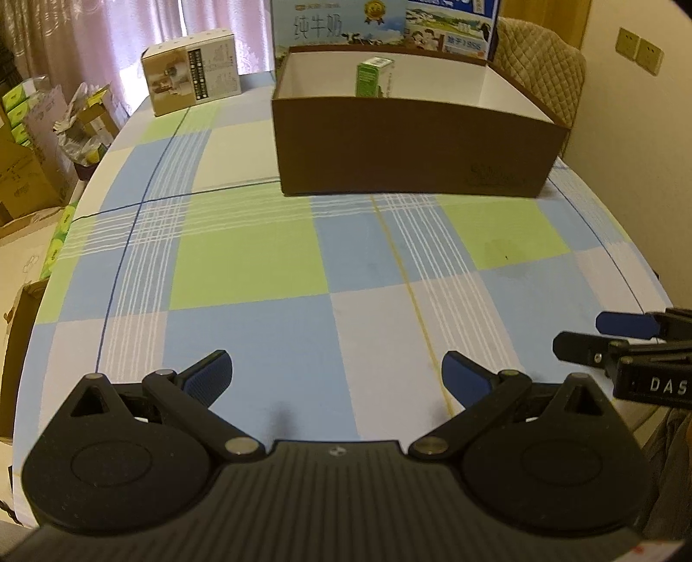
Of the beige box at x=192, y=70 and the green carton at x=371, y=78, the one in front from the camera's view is the green carton.
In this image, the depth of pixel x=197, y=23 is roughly 102 centimeters.
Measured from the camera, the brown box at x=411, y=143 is 31 centimeters away.
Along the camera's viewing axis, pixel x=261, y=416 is 21 centimeters out.
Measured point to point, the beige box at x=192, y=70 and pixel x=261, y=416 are 59 centimeters apart.
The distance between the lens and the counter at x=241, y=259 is 30 centimeters.
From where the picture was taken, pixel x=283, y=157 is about 32 centimeters away.
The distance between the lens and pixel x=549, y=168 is 33 centimeters.
